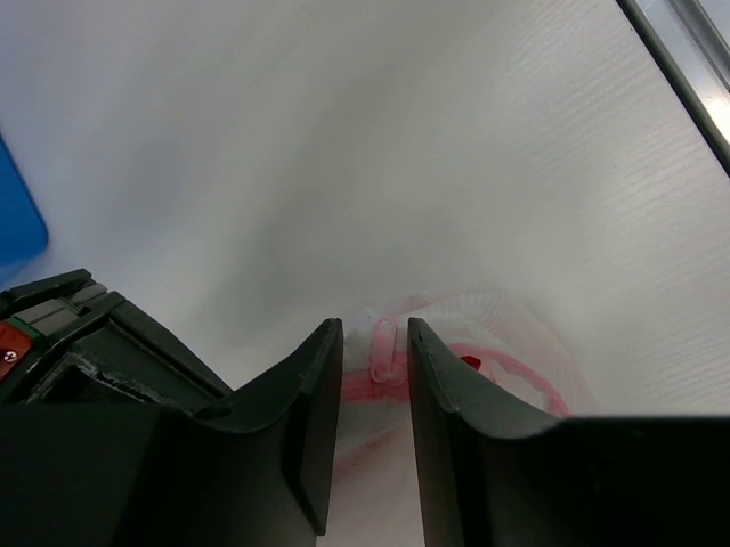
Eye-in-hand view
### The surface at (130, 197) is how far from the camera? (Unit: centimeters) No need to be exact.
37 cm.

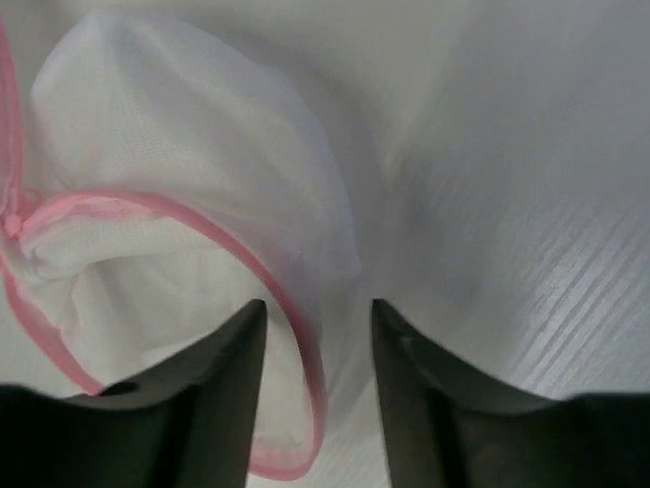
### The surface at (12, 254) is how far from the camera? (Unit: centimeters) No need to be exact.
18 cm.

